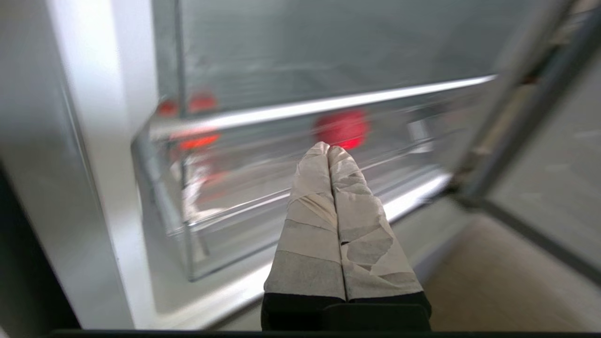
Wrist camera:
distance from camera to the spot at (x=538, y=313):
1.4 m
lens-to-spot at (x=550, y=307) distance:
1.4 m
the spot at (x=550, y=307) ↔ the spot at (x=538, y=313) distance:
0.1 m
